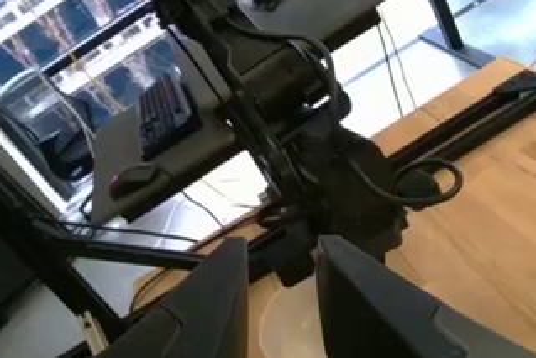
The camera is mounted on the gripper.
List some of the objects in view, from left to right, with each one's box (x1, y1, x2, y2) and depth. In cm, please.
1. office chair: [37, 99, 96, 183]; 359.4 cm
2. black computer mouse: [109, 165, 158, 200]; 120.0 cm
3. black keyboard: [138, 74, 200, 161]; 141.6 cm

